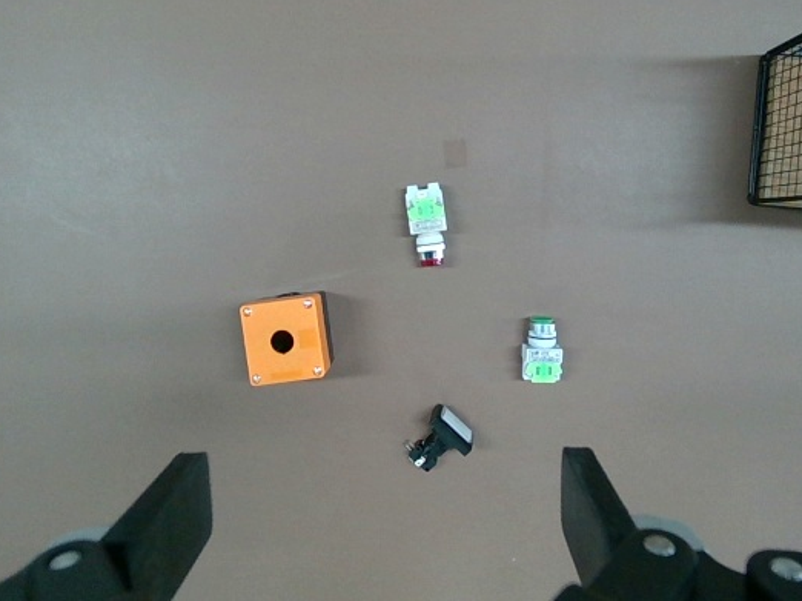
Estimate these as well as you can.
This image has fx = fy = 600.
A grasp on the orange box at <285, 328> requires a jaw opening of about 8 cm.
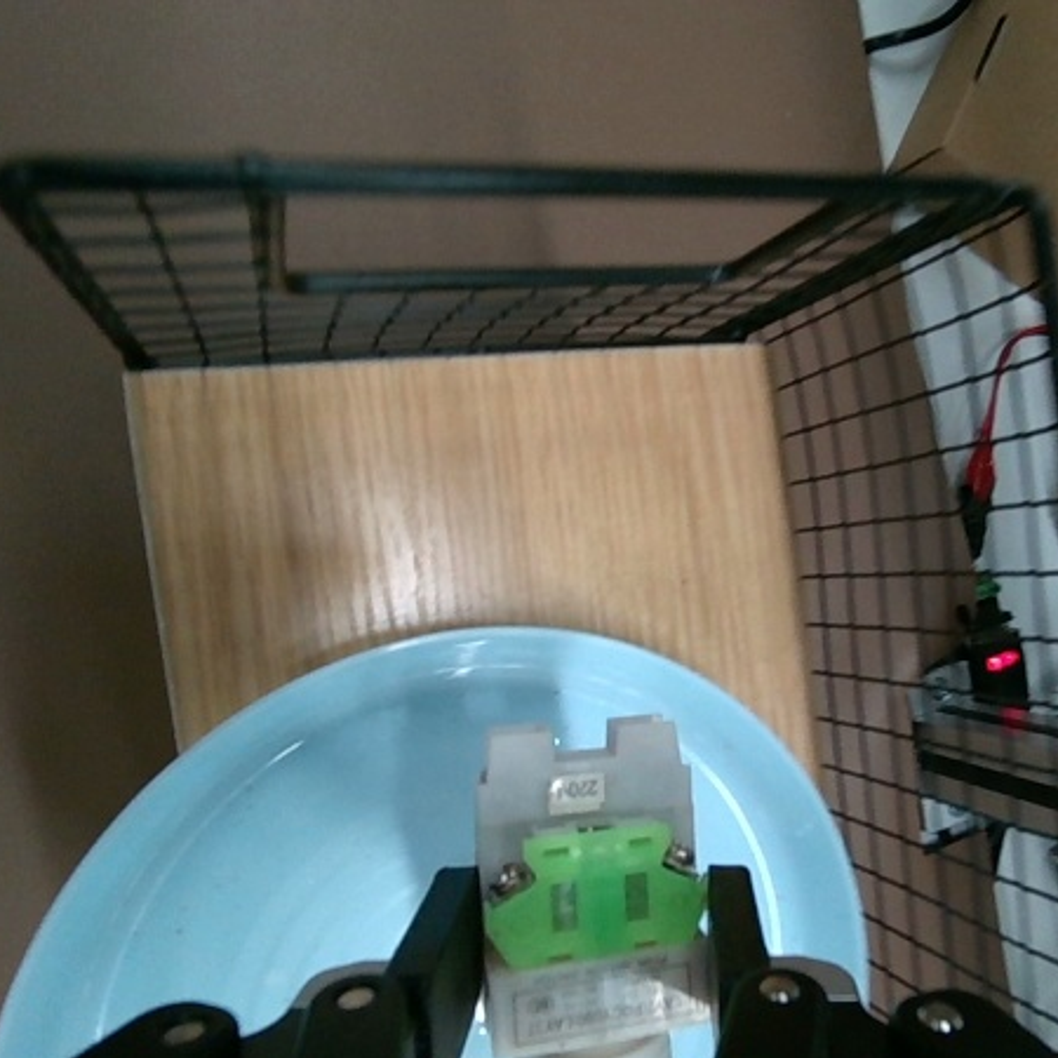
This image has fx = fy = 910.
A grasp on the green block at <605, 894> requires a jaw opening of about 2 cm.
